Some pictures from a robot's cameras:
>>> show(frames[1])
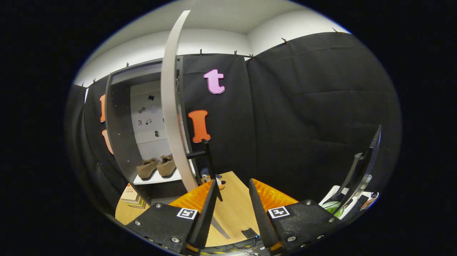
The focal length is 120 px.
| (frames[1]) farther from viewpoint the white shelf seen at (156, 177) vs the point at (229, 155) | The point at (229, 155) |
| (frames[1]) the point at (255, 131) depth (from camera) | 1134 mm |
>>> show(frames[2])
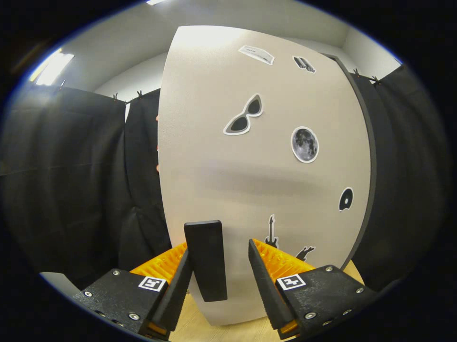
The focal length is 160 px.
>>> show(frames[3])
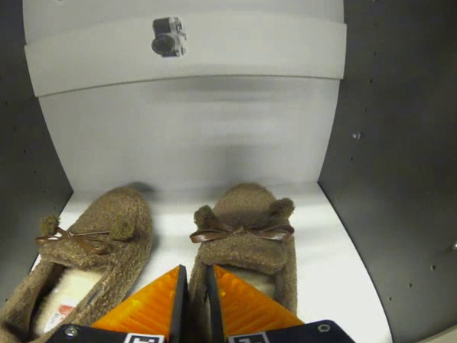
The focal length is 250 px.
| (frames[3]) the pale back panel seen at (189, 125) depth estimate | 255 mm |
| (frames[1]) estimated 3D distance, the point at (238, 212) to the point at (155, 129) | 732 mm |
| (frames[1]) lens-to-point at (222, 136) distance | 1067 mm |
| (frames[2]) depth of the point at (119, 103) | 860 mm |
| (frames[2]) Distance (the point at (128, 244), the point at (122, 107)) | 1135 mm |
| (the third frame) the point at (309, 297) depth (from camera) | 181 mm |
